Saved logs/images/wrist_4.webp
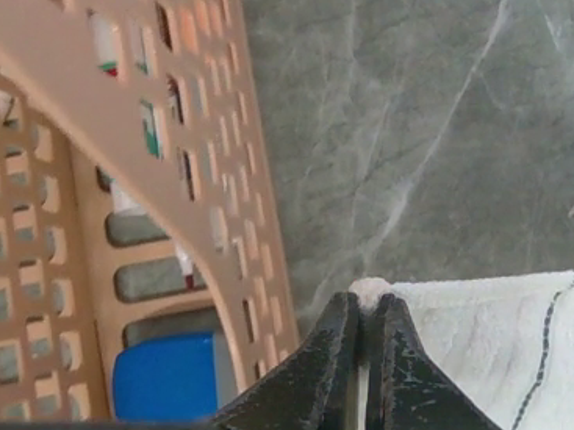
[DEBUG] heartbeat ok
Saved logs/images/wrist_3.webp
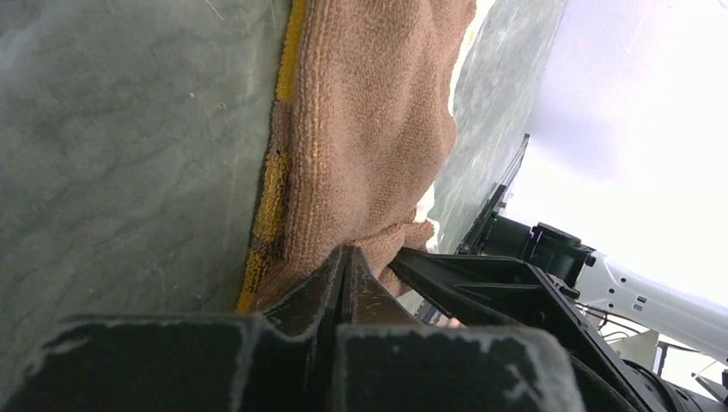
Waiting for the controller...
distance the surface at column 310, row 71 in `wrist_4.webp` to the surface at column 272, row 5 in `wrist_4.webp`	3.4 cm
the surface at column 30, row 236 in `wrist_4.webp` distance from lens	27.3 cm
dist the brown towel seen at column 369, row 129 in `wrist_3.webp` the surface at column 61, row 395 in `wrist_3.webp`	11.2 cm
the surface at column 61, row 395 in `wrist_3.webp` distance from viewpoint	3.0 cm
